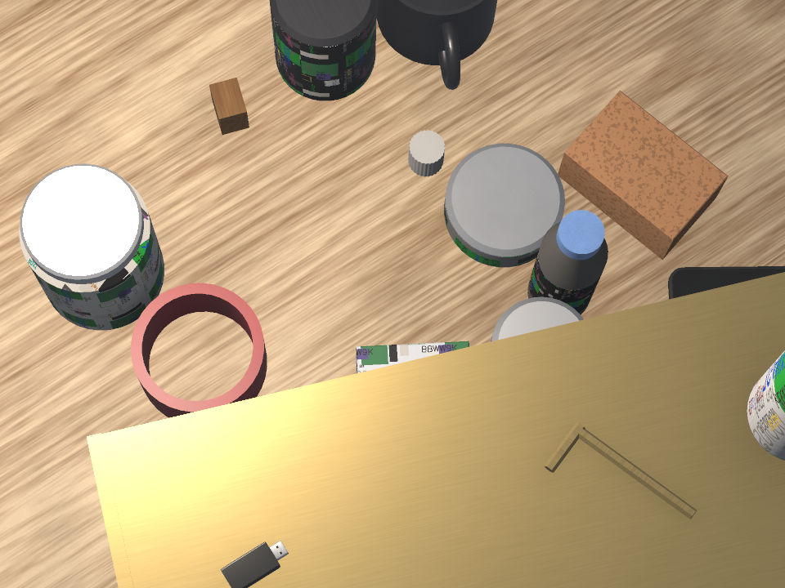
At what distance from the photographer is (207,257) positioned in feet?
4.576

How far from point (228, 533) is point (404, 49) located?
1.711ft

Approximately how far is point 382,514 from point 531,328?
0.275m

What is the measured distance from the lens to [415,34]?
4.562 feet

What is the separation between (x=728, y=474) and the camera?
1027 millimetres

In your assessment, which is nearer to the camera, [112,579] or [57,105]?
[112,579]

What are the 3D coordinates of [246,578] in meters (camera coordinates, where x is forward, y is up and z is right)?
(1.000, -0.147, -0.075)

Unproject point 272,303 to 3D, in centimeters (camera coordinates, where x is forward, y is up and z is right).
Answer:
(138.6, -0.7, -8.6)

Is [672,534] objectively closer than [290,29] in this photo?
Yes

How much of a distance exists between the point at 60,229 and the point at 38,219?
16 millimetres

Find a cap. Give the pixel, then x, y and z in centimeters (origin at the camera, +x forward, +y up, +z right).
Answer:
[426,153], at (138.9, 10.1, 2.4)

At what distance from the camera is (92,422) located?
1361mm

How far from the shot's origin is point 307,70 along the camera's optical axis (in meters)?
1.373

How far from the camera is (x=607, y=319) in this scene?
41.28 inches

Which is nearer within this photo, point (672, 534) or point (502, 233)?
point (672, 534)

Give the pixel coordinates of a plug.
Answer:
[254,565]

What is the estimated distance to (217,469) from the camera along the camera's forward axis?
1.022m

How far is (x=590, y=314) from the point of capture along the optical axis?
54.67 inches

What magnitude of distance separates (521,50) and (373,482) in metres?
0.516
